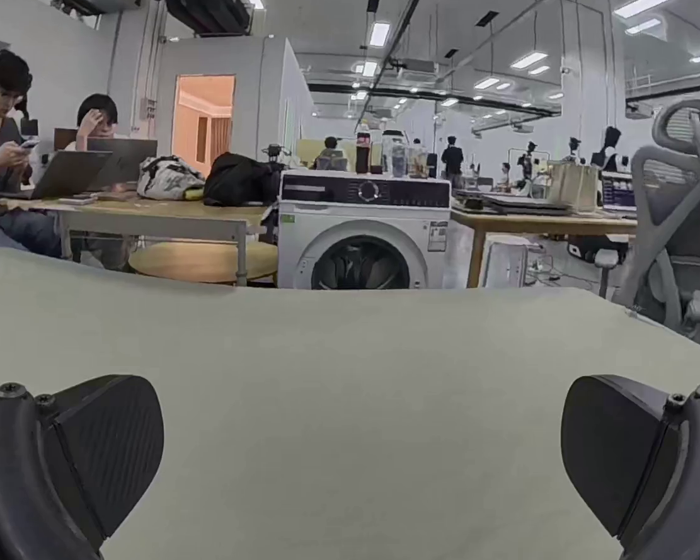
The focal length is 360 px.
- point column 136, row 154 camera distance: 1226 mm
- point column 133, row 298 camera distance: 730 mm
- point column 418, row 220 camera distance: 1177 mm
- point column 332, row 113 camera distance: 7505 mm
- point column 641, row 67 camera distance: 5127 mm
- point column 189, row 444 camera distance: 357 mm
